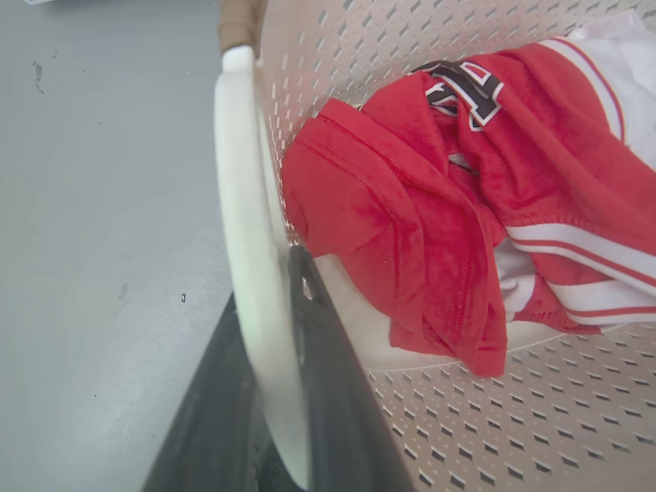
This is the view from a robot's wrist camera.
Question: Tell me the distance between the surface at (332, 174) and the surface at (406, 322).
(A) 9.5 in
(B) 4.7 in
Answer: B

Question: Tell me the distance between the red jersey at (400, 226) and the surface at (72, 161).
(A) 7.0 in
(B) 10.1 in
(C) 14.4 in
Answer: C

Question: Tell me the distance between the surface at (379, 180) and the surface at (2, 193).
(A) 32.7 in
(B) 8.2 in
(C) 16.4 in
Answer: C

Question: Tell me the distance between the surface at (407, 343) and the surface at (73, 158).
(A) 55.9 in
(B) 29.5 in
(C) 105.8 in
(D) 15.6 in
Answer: D

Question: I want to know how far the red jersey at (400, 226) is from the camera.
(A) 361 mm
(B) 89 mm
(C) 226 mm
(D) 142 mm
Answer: C

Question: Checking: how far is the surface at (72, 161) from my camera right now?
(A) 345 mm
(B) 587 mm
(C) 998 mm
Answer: A

